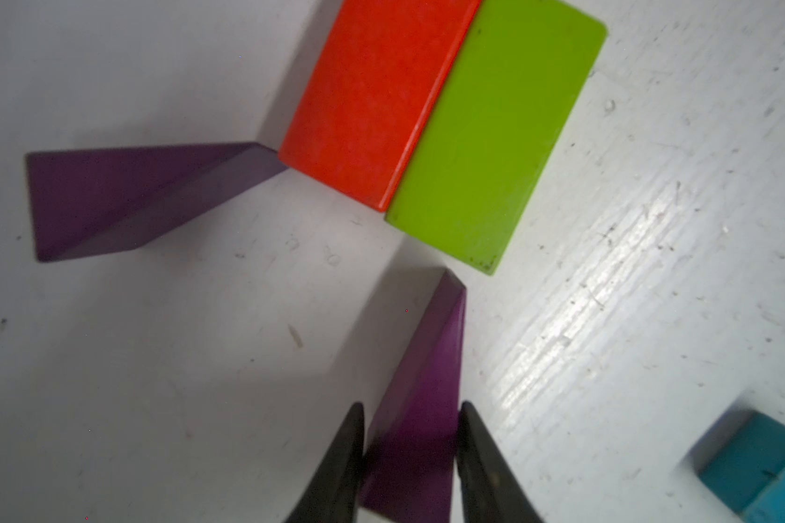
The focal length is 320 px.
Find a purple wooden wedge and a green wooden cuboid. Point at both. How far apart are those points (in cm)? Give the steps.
Purple wooden wedge: at (113, 197), depth ~ 7.9 cm
Green wooden cuboid: at (531, 45), depth ~ 7.3 cm
Gap in the image plane ~ 10.7 cm
Depth gap = 7.9 - 7.3 = 0.6 cm
Distance = sqrt(gap in the image plane**2 + depth gap**2) = sqrt(10.7**2 + 0.6**2) = 10.7 cm
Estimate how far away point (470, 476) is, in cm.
7.7
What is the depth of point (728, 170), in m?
0.100
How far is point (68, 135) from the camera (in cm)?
10.6
